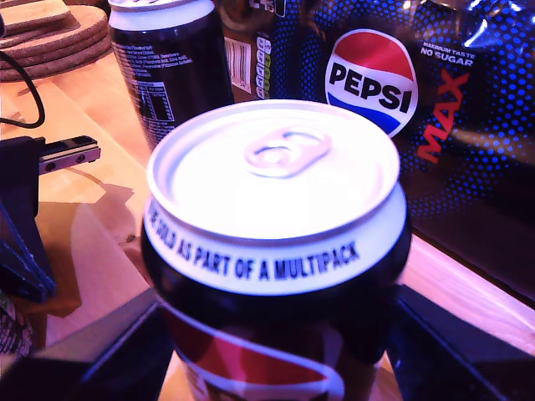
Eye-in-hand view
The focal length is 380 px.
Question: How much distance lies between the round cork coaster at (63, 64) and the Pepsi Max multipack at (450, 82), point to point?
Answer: The estimated distance from the Pepsi Max multipack at (450, 82) to the round cork coaster at (63, 64) is 44.5 centimetres.

